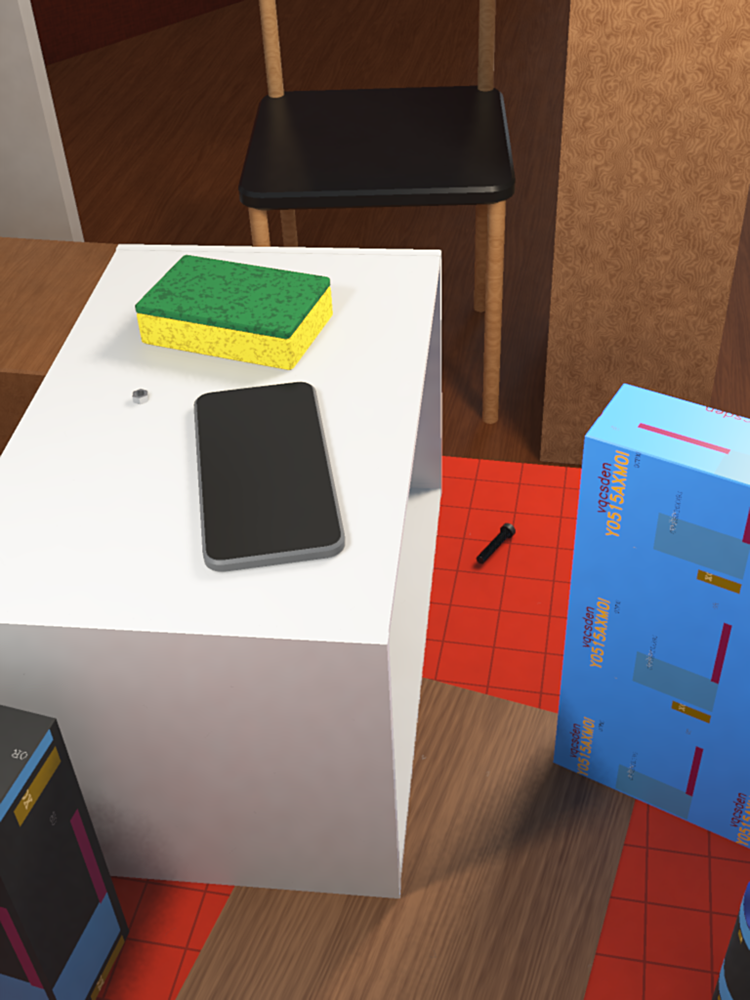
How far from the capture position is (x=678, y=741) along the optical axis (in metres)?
0.72

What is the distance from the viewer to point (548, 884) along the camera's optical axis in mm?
728

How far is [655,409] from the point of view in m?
0.63

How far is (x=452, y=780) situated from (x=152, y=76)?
10.226ft

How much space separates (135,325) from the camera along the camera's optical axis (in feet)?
2.64

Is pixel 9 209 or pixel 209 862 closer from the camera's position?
pixel 209 862

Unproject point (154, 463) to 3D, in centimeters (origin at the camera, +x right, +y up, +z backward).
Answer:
(-13.0, 2.2, -68.9)

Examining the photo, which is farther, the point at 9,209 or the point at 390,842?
the point at 9,209

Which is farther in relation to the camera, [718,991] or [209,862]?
[209,862]

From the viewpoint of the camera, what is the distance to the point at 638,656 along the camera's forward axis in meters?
0.69

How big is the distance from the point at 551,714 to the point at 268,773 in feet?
0.83

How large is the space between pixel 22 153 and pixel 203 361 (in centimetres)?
153.6

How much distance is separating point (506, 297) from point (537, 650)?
5.442 ft

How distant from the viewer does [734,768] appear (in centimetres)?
70.3

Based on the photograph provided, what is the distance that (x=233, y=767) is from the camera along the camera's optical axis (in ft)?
2.14

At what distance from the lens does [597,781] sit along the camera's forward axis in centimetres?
78.4

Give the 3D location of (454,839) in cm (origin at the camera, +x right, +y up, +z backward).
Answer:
(5.1, -21.9, -75.5)

